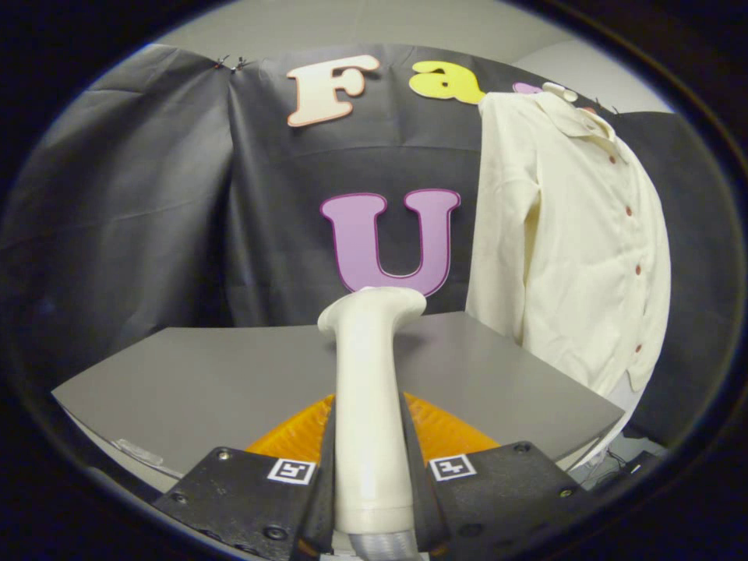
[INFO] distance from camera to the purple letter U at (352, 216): 0.579 m.
